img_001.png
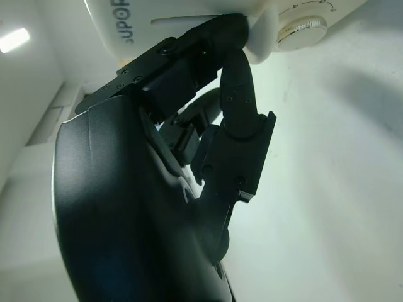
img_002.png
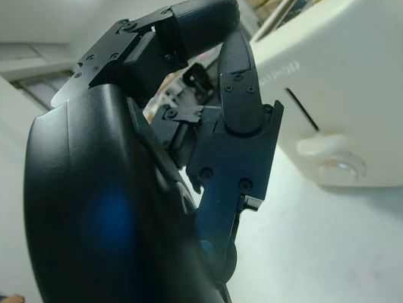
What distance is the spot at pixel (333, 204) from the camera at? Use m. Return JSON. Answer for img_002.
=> {"value_m": 0.22}
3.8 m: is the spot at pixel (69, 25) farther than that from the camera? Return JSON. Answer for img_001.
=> {"value": false}
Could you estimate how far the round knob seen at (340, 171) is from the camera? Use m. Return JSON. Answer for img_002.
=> {"value_m": 0.19}
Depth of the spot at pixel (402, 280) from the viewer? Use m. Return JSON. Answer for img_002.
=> {"value_m": 0.15}
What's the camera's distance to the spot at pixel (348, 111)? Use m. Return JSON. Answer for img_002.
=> {"value_m": 0.16}
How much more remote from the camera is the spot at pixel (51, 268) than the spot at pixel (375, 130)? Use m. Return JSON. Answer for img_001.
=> {"value_m": 1.41}
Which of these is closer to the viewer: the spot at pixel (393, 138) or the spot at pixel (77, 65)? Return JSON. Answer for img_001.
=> {"value": "spot at pixel (393, 138)"}
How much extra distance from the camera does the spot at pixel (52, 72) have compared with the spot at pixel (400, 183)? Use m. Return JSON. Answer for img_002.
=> {"value_m": 2.65}
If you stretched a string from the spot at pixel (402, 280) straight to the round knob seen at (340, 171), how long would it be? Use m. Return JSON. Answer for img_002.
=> {"value_m": 0.08}
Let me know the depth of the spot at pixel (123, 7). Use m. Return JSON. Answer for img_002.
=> {"value_m": 2.73}
